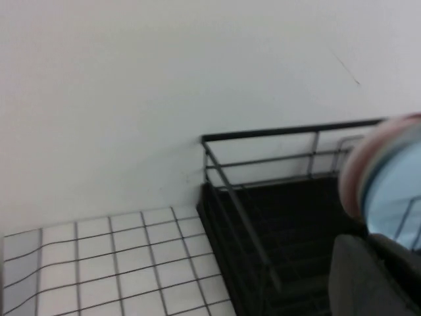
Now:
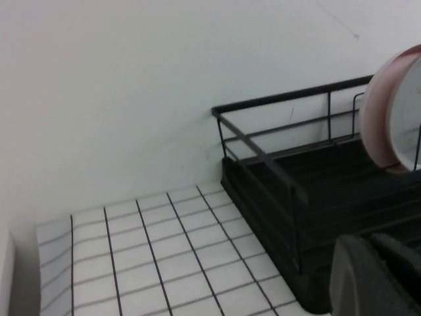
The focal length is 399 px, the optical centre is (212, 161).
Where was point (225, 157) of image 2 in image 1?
[205, 183]
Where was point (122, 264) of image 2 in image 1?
[88, 300]
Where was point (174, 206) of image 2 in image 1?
[147, 230]
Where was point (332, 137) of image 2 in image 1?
[311, 172]
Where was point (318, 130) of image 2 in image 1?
[299, 165]
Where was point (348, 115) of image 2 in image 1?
[331, 155]
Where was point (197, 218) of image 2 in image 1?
[168, 249]
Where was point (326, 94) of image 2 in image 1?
[314, 133]
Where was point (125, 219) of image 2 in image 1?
[96, 241]
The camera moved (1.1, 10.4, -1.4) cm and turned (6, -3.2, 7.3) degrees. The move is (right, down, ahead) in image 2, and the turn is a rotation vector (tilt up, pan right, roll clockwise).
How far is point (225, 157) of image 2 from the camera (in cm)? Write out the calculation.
In image 1: (205, 183)
Lens distortion: small
With the camera's turn undone = (205, 183) rotated by (-6, 3.2, -7.3) degrees = (233, 225)
Disparity in y = 225 - 157 = 68 px
Pixels from centre = 225 - 161 = 64 px
Depth = (focal length × move down - pixels from centre × move ahead) / disparity = (399 × 10.4 - 64 × (-1.4)) / 68 = (4149.6 - (-89.6)) / 68 = 4239.2 / 68 = 62.3 cm
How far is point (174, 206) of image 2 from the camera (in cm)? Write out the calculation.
In image 1: (147, 230)
Lens distortion: small
With the camera's turn undone = (147, 230) rotated by (-6, 3.2, -7.3) degrees = (180, 280)
Disparity in y = 280 - 206 = 74 px
Pixels from centre = 280 - 161 = 119 px
Depth = (focal length × move down - pixels from centre × move ahead) / disparity = (399 × 10.4 - 119 × (-1.4)) / 74 = (4149.6 - (-166.6)) / 74 = 4316.2 / 74 = 58.3 cm
